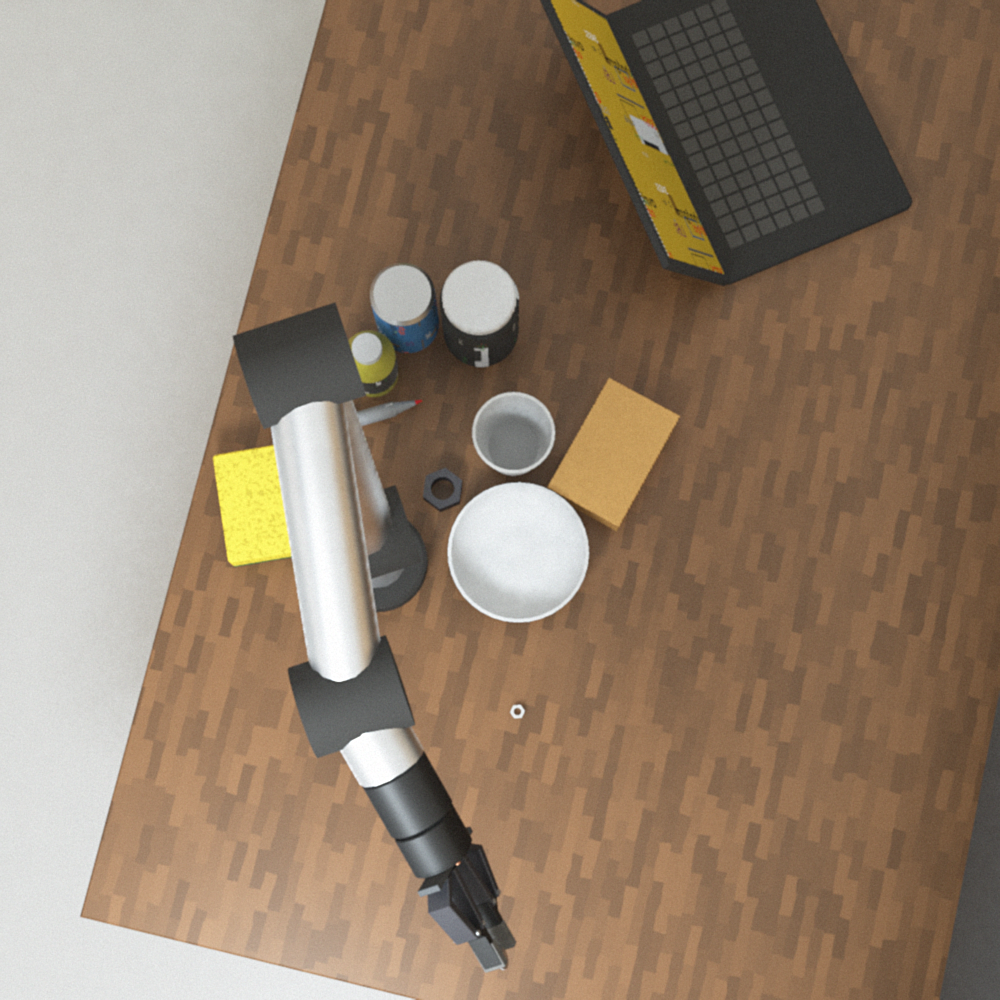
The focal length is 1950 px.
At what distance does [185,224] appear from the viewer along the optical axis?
2812 mm

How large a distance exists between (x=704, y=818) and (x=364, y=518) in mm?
513

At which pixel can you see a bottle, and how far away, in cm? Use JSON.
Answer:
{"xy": [375, 362], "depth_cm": 197.9}

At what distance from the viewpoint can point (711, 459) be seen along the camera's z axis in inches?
81.11

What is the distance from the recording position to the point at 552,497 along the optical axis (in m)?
2.02

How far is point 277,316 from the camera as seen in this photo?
2.09 meters

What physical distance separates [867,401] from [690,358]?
0.19 meters

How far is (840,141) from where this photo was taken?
210.6 cm

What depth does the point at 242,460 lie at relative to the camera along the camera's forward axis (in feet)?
6.65

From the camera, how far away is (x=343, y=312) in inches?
82.22

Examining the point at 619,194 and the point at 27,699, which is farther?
the point at 27,699

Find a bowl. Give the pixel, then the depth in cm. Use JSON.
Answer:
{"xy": [518, 552], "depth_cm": 204.0}

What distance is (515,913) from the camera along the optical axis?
78.06 inches

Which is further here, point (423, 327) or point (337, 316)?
point (423, 327)

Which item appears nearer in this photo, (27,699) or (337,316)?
(337,316)

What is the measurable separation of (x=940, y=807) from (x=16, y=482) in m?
1.40

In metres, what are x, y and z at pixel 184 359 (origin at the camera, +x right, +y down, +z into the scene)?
(-0.449, -0.200, 2.779)

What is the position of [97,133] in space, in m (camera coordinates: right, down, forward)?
(-0.585, -0.533, 2.836)

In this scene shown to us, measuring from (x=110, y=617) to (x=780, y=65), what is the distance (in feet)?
3.99
